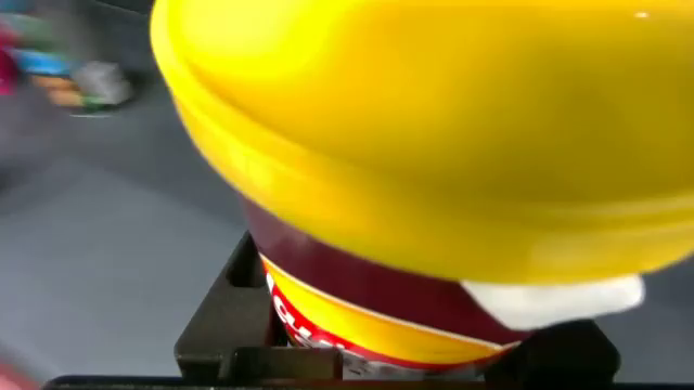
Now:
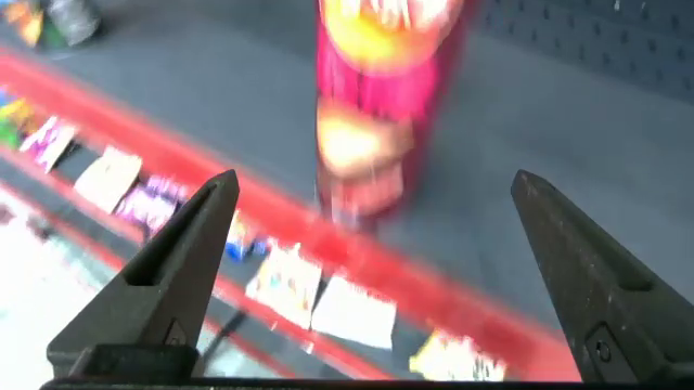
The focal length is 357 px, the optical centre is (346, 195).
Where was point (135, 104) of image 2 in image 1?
out of view
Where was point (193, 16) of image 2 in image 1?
[79, 185]
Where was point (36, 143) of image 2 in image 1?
out of view
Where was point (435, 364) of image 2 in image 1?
out of view
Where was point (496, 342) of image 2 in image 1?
out of view
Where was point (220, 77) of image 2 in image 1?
[94, 291]
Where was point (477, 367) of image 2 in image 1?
out of view
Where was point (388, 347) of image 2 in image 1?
out of view
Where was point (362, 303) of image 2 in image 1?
out of view
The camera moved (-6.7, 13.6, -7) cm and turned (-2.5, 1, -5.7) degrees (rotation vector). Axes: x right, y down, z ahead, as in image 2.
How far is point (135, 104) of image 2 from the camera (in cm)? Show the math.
Same point in image 1: out of view, so can't triangulate
Estimated depth: about 27.1 cm
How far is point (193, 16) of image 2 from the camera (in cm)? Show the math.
Same point in image 1: (79, 185)
Lens distortion: small
With the camera's turn undone = (79, 185) rotated by (2.5, -1, 5.7) degrees = (71, 142)
Disparity in y = 142 - 16 = 126 px
Pixels from centre = 142 - 195 = -53 px
Depth = (focal length * move down - pixels from centre * move ahead) / disparity = (357 * 13.6 - (-53) * (-7)) / 126 = (4855.2 - 371) / 126 = 4484.2 / 126 = 35.6 cm
